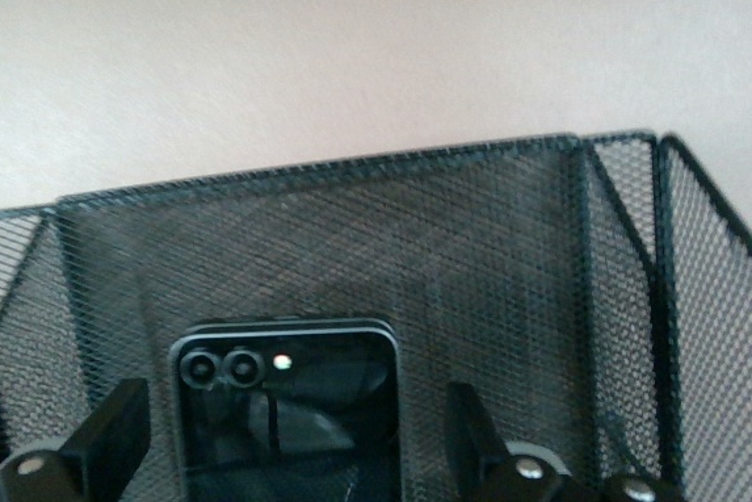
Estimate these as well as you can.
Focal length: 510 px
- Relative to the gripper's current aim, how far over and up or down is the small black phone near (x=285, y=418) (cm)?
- Relative to where the gripper currently aims, the small black phone near (x=285, y=418) lies 0.4 cm to the left and 0.2 cm down.
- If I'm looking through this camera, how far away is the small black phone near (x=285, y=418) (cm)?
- In this image, the depth of the small black phone near (x=285, y=418) is roughly 15.4 cm.
